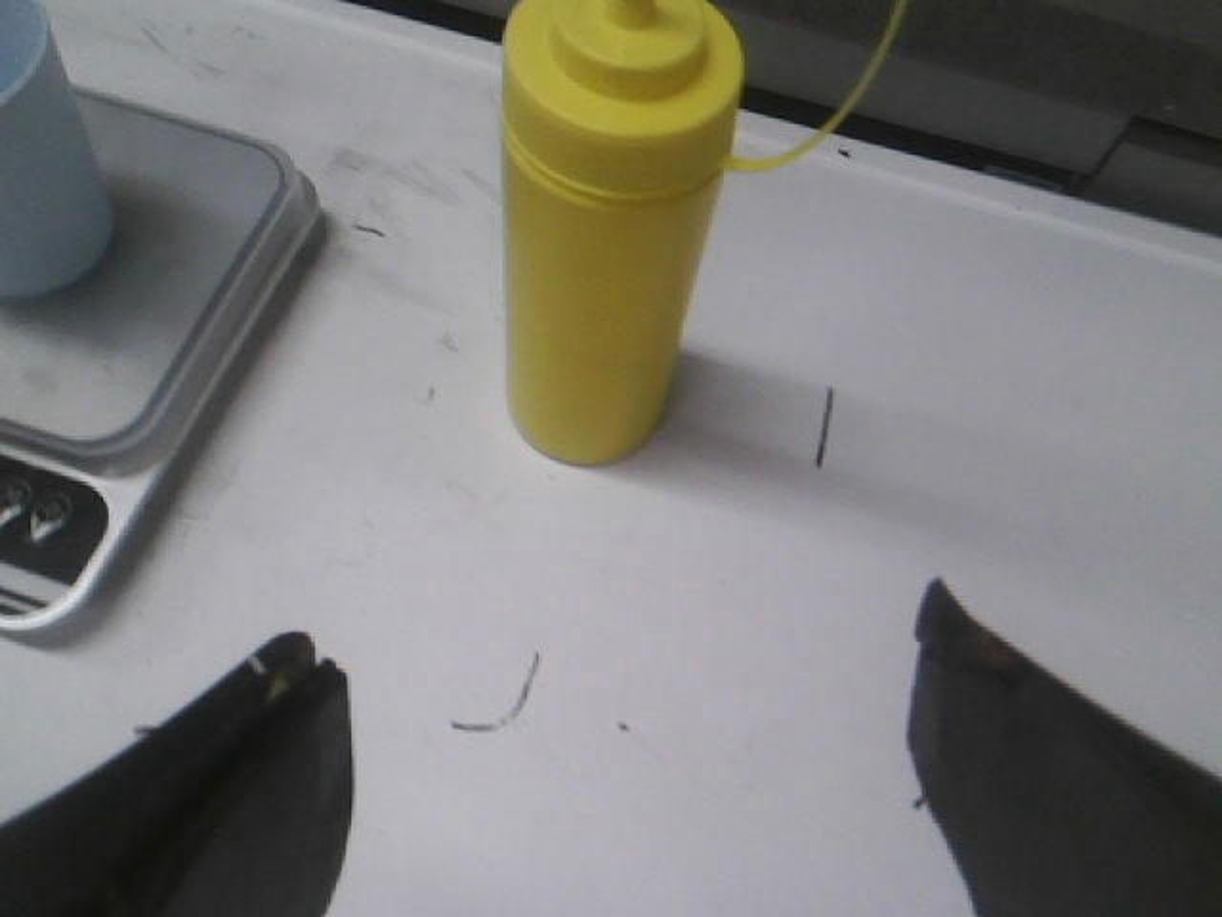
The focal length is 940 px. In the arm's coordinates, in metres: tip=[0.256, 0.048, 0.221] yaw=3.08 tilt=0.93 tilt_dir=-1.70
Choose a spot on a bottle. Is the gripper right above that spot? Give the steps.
Bottle: pixel (621, 86)
Spot straight below the gripper: (573, 900)
Error right in the image ≈ 0.004 m
Error up in the image ≈ 0.153 m
Image right, in the arm's axes = (cos(yaw), sin(yaw)) = (cos(3.08), sin(3.08)) = (-0.998, 0.062)
Image up, in the arm's axes = (-sin(yaw), cos(yaw)) = (-0.062, -0.998)
Move = error right × image right + error up × image up = 0.004 × (-0.998, 0.062) + 0.153 × (-0.062, -0.998) = (-0.013, -0.152) m
New position = tip + move = (0.256, 0.048) + (-0.013, -0.152) = (0.243, -0.104) m
Distance to move = √((-0.013)² + (-0.152)²) = 0.153 m
Lined up (within 0.02 m)? 0.153 ≥ 0.02, so no
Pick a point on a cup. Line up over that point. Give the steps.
Cup: pixel (58, 218)
Spot straight below the gripper: (573, 900)
Error right in the image ≈ -0.170 m
Error up in the image ≈ 0.187 m
Image right, in the arm's axes = (cos(yaw), sin(yaw)) = (cos(3.08), sin(3.08)) = (-0.998, 0.062)
Image up, in the arm's axes = (-sin(yaw), cos(yaw)) = (-0.062, -0.998)
Move = error right × image right + error up × image up = -0.170 × (-0.998, 0.062) + 0.187 × (-0.062, -0.998) = (0.158, -0.197) m
New position = tip + move = (0.256, 0.048) + (0.158, -0.197) = (0.414, -0.149) m
Distance to move = √(0.158² + (-0.197)²) = 0.253 m
Lined up already (within 0.02 m)? 0.253 ≥ 0.02, so no
